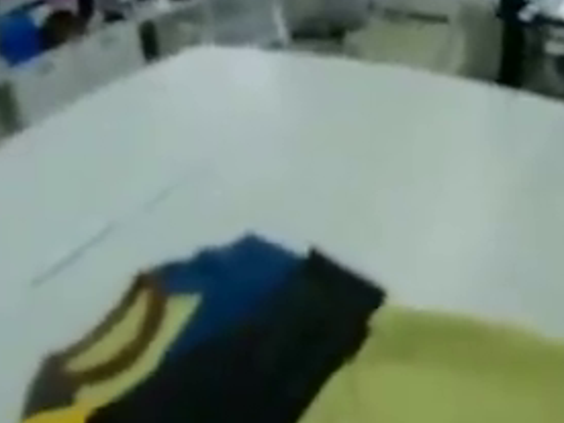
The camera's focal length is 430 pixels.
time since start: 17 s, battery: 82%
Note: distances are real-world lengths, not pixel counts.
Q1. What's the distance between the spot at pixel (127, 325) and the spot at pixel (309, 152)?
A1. About 0.321 metres.

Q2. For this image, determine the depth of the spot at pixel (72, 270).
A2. About 0.434 metres.

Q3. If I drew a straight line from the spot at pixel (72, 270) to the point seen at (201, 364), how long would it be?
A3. About 0.216 metres.

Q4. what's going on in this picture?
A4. it's a blurry view of a big white table with some colourful fabric lying on it, and a cluttered room behind.

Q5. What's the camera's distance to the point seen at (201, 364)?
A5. About 0.310 metres.

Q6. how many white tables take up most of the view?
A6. there's just one white table.

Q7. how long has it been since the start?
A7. 17 seconds

